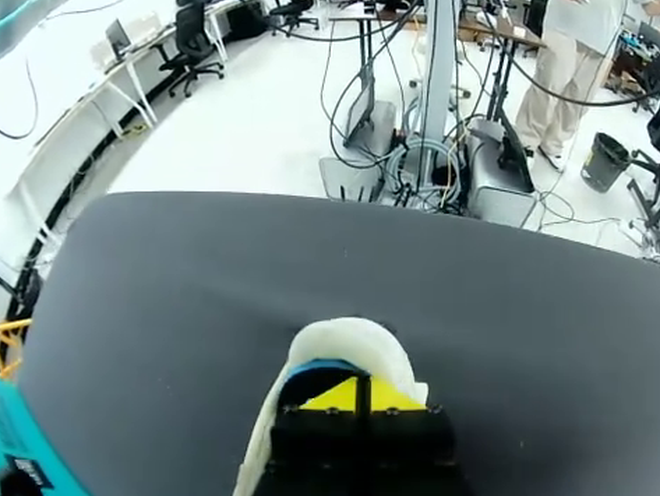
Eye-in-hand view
Measured in 3D, the distance from the surface at column 547, row 178 to the surface at column 489, row 303 is 150.5 centimeters.
Measured in 3D, the distance from the surface at column 247, row 366 to the surface at column 218, row 218 is 17.1 centimeters.
Measured in 3D, the distance from the surface at column 124, row 292 to the surface at column 141, row 411 is 14.2 centimeters.
The camera depth at the surface at column 547, row 178 is 122.9 centimeters.
Between the surface at column 285, row 84 and the surface at column 218, row 218, the lens is nearest to the surface at column 218, row 218.
The distance between the lens and the surface at column 124, row 292 is 28.3 centimeters.
The distance between the lens and the surface at column 489, row 303 is 21.2 centimeters.
